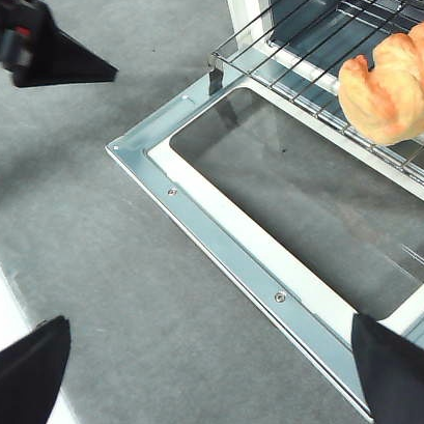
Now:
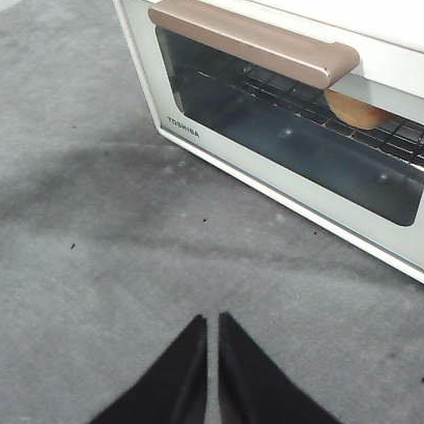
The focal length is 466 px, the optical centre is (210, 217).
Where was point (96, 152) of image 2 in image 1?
[175, 77]
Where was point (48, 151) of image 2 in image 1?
[127, 75]
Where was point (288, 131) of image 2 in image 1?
hidden
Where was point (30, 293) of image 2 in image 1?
[107, 214]
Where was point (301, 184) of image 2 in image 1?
hidden
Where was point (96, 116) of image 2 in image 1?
[176, 40]
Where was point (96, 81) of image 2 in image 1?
[178, 2]
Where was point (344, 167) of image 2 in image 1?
out of view
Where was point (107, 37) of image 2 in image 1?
out of view
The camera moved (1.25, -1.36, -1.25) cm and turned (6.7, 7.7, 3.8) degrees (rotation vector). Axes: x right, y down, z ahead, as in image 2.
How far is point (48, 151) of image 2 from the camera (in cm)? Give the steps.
Same point in image 1: (127, 75)
Lens distortion: small
With the camera's turn undone = (127, 75) rotated by (-6.7, -7.7, -3.8) degrees = (56, 137)
Disparity in y = 137 - 151 = -14 px
Pixels from centre = 137 - 217 = -80 px
Depth = (focal length * move down - pixels from centre * move ahead) / disparity = (466 * (-1.36) - (-80) * (-1.25)) / (-14) = (-633.76 - 100) / (-14) = -733.76 / (-14) = 52.4 cm
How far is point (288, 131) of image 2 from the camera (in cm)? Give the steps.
Same point in image 1: hidden, so can't triangulate
Estimated depth ~ 44.7 cm
